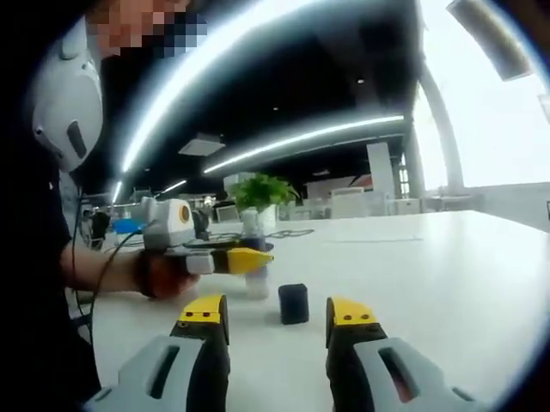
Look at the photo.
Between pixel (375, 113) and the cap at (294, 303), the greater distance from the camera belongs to pixel (375, 113).
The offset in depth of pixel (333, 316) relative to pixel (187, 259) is -10 centimetres.
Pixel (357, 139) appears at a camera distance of 428 centimetres.
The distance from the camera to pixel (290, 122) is 355 centimetres.
